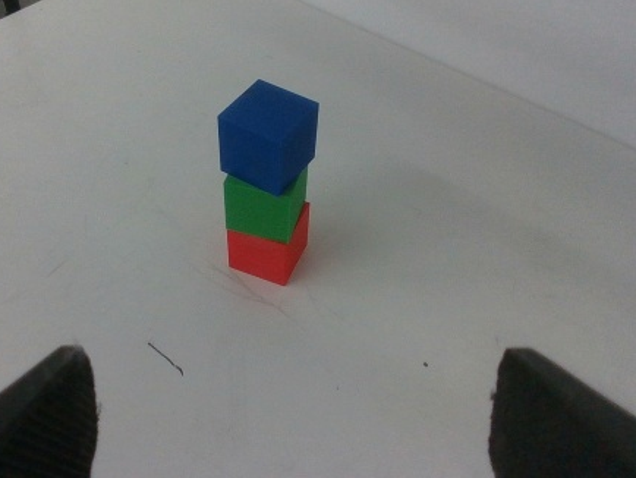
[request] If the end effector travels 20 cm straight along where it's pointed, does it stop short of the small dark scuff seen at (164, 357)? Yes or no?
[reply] Yes.
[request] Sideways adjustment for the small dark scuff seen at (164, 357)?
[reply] Left: 8 cm.
